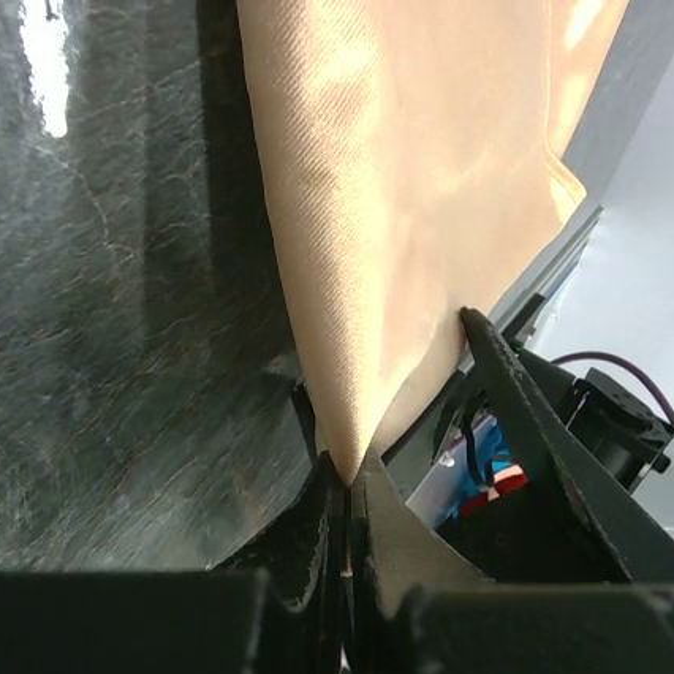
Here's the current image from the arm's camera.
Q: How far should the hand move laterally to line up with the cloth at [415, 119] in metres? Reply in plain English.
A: About 0.017 m right, I think.
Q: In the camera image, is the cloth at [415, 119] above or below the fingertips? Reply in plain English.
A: The cloth at [415, 119] appears above the fingertips in the camera image.
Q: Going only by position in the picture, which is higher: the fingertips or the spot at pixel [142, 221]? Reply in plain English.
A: The spot at pixel [142, 221] is higher in the picture.
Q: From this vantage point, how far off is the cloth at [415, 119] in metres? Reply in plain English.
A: Its depth is about 0.152 m.
